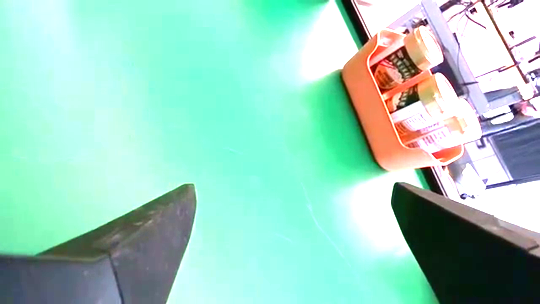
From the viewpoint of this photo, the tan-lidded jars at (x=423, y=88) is 349 mm away.
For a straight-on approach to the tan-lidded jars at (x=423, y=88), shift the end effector 188 mm to the right and 10 mm up.
